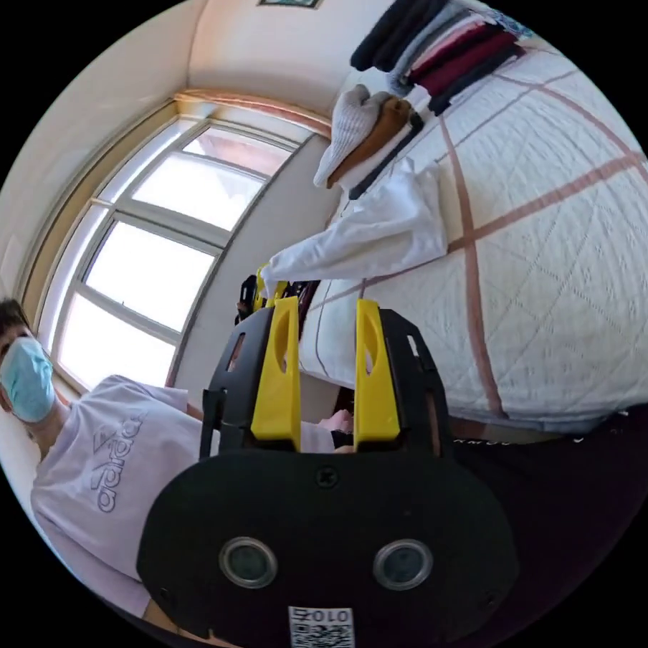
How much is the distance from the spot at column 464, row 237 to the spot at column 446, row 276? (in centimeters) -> 4.2 centimeters
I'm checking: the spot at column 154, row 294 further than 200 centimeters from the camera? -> no
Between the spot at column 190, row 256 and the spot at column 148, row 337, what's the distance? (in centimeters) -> 62.7 centimeters
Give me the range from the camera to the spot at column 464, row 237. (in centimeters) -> 15.2 centimeters
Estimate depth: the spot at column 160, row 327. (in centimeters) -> 105.8 centimeters
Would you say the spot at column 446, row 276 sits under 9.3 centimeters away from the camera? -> no
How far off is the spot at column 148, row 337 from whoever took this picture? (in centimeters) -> 104.0 centimeters
